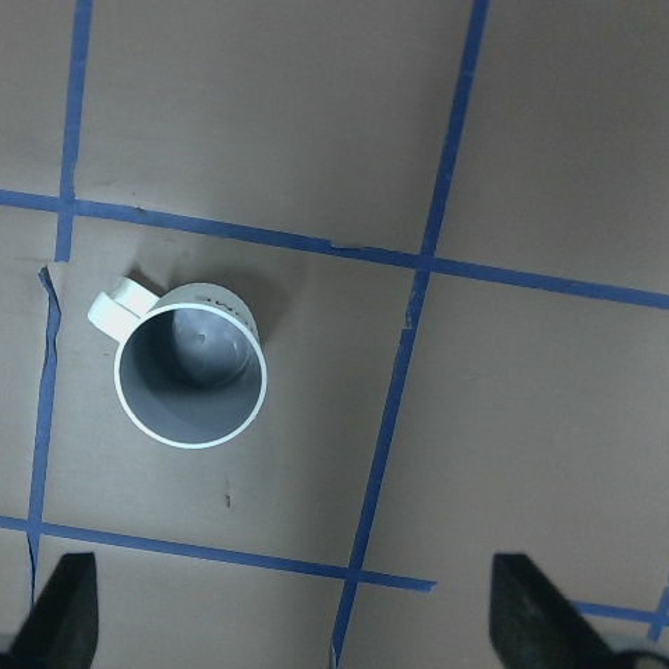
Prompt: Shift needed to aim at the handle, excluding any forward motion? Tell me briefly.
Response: 8.2cm to the left and 4.8cm up should do it.

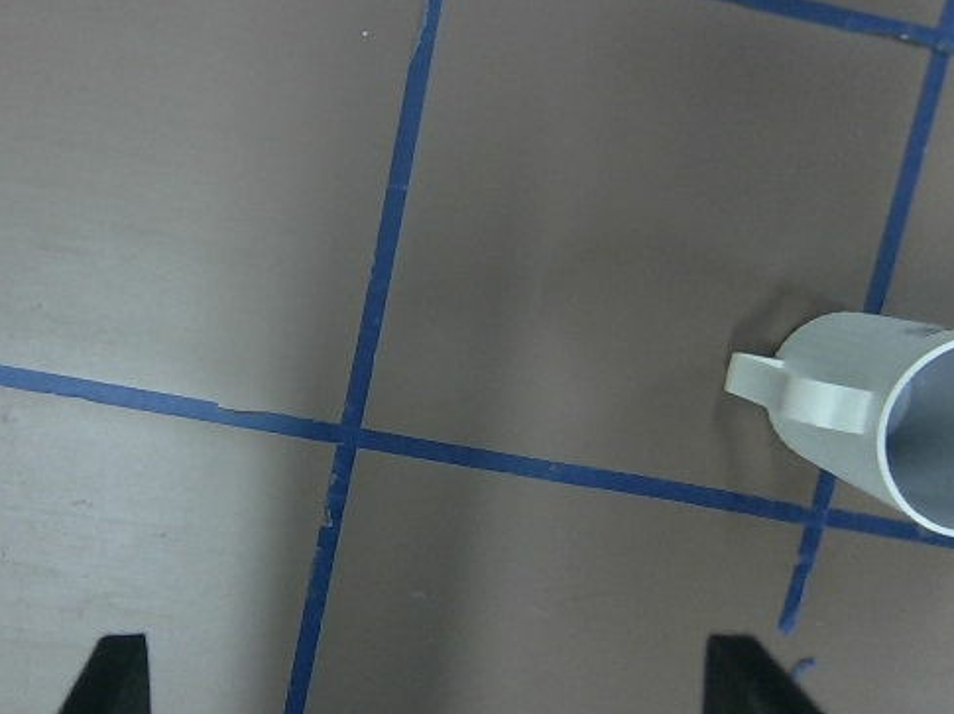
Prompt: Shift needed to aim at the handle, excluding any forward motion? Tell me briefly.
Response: 17.1cm to the right and 0.5cm up should do it.

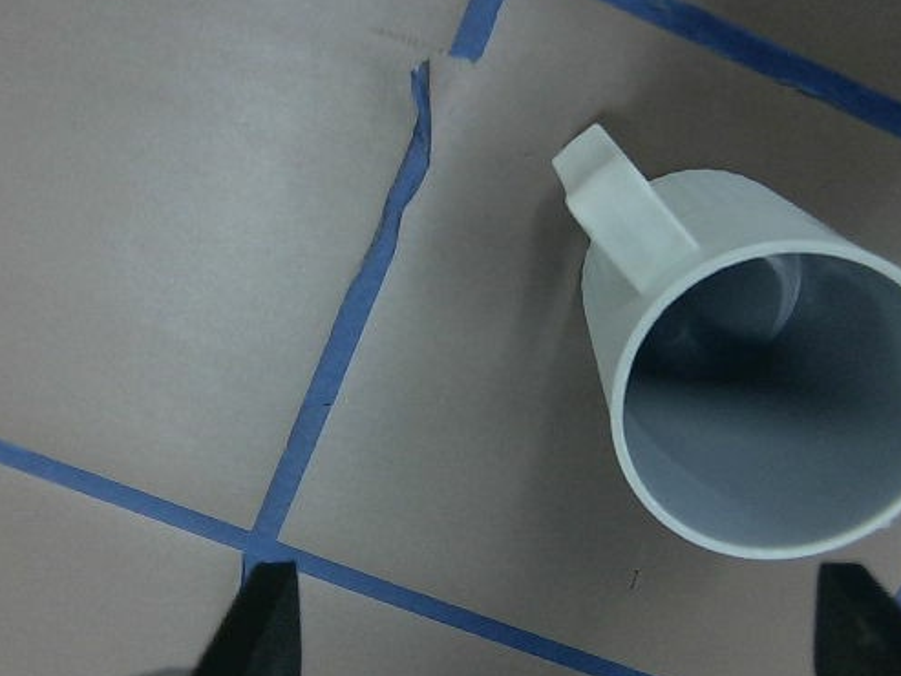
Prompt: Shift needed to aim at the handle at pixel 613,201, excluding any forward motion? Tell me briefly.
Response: 1.8cm to the right and 7.1cm up should do it.

